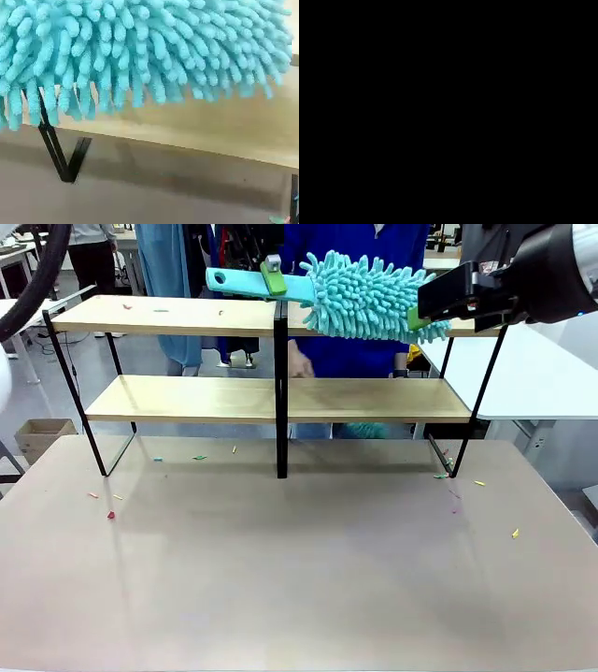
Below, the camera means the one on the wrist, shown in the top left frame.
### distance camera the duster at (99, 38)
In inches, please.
Estimated at 8.5 inches.

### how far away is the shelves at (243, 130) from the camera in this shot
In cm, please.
Around 49.9 centimeters.

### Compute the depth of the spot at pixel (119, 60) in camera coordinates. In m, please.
Looks like 0.223 meters.

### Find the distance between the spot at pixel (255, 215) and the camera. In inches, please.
23.1 inches.

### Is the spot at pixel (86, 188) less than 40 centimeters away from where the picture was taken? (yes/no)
no

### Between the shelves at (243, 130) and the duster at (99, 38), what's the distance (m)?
approx 0.330 meters

